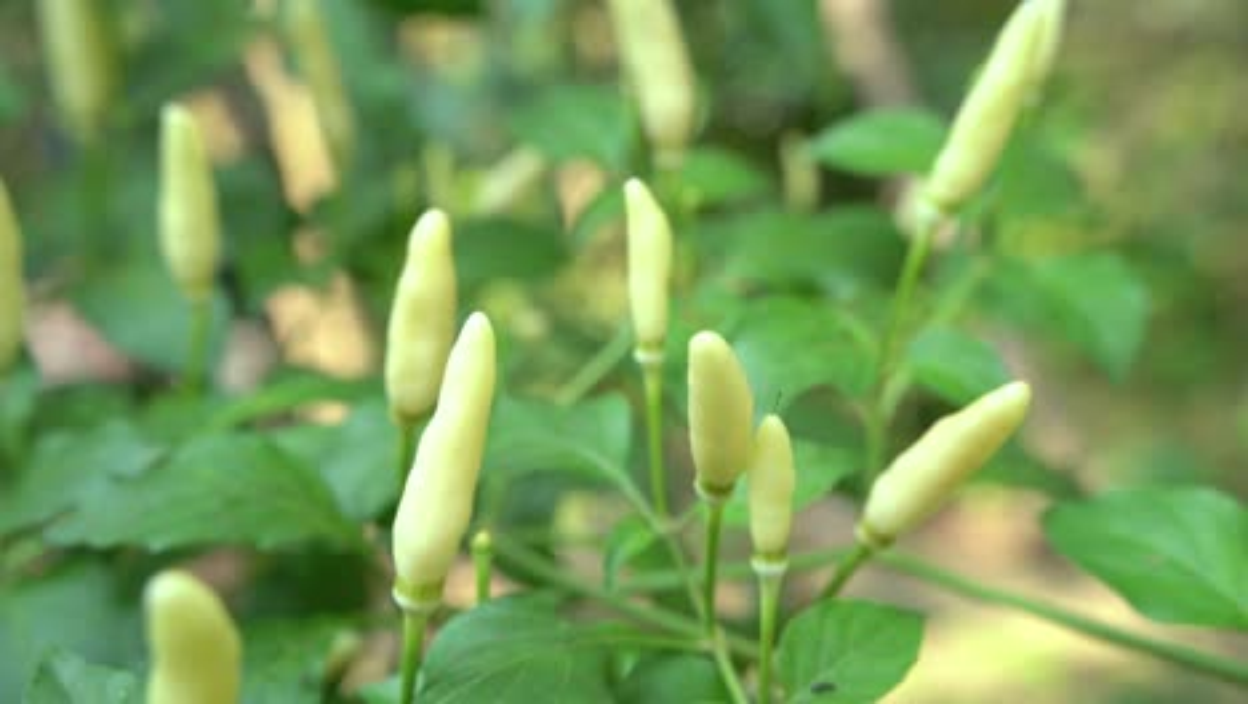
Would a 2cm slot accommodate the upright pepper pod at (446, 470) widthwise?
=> Yes.
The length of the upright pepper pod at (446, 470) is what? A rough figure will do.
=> 4cm.
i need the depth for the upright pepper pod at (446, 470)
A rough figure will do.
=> 31cm.
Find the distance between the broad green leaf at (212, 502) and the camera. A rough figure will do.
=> 36cm.
